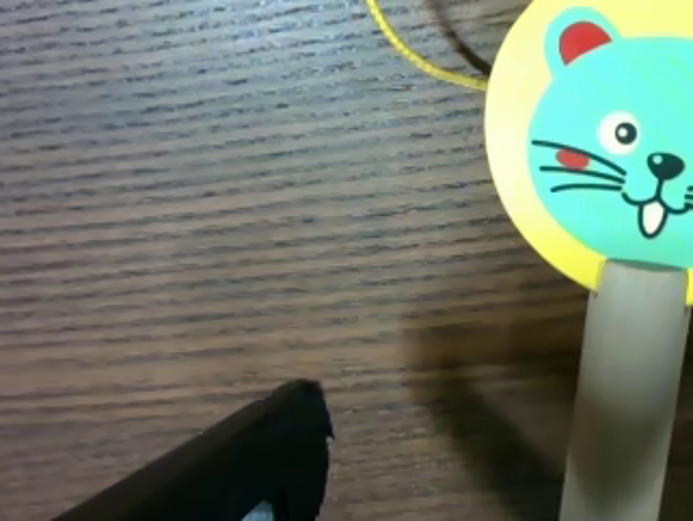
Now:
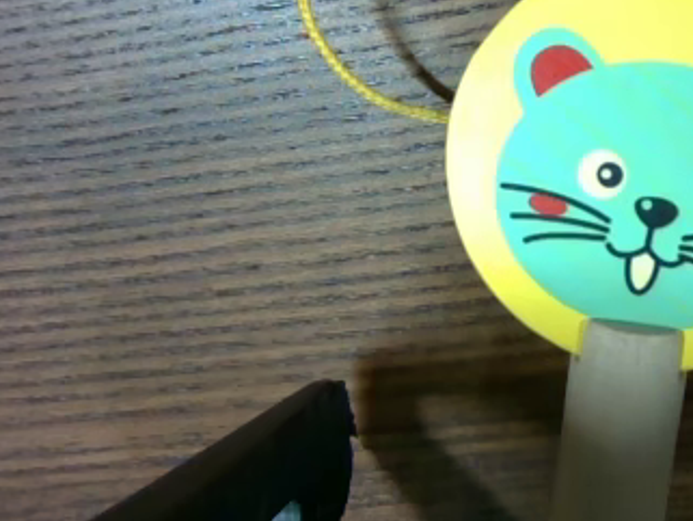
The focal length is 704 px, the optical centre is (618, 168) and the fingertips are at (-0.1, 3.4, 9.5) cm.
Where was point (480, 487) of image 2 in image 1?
[505, 422]
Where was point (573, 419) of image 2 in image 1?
[591, 350]
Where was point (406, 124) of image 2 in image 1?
[448, 93]
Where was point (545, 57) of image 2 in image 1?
[571, 32]
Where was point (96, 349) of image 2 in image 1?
[167, 294]
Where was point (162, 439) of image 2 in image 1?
[223, 377]
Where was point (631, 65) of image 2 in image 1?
[645, 39]
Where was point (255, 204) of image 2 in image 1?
[313, 164]
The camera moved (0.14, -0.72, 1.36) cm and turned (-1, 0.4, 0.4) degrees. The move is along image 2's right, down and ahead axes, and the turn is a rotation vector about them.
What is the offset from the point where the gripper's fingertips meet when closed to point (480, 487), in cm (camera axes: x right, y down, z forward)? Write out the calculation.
In image 1: (505, 422)
Lens distortion: small
With the camera's turn undone = (505, 422) rotated by (1, -0.4, -0.4) degrees = (502, 409)
Disparity in y = 409 − 487 = -78 px
Pixels from centre = 409 − 168 = 241 px
Depth = (focal length × move down − pixels from centre × move ahead) ÷ disparity = (704 × (-0.72) − 241 × 1.36) ÷ (-78) = (-506.88 − 327.76) ÷ (-78) = -834.64 ÷ (-78) = 10.7 cm
Right of the camera = (x − centre x) × depth ÷ focal length = (480 − 618) × 10.7 ÷ 704 = -2.1 cm
Down from the camera = (y − centre y) × depth ÷ focal length = (487 − 168) × 10.7 ÷ 704 = 4.8 cm
Offset = (right, down, depth) − fingertips = (-2.1, 4.8, 10.7) − (-0.1, 3.4, 9.5) = (-2.0, 1.4, 1.2) cm
Between the fingers? no
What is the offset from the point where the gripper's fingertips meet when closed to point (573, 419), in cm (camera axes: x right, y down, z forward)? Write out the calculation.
In image 1: (591, 350)
Lens distortion: small
With the camera's turn undone = (591, 350) rotated by (1, -0.4, -0.4) degrees = (587, 337)
Disparity in y = 337 − 419 = -82 px
Pixels from centre = 337 − 168 = 169 px
Depth = (focal length × move down − pixels from centre × move ahead) ÷ disparity = (704 × (-0.72) − 169 × 1.36) ÷ (-82) = (-506.88 − 229.84) ÷ (-82) = -736.72 ÷ (-82) = 9.0 cm
Right of the camera = (x − centre x) × depth ÷ focal length = (573 − 618) × 9.0 ÷ 704 = -0.6 cm
Down from the camera = (y − centre y) × depth ÷ focal length = (419 − 168) × 9.0 ÷ 704 = 3.2 cm
Offset = (right, down, depth) − fingertips = (-0.6, 3.2, 9.0) − (-0.1, 3.4, 9.5) = (-0.5, -0.2, -0.5) cm
Between the fingers? yes
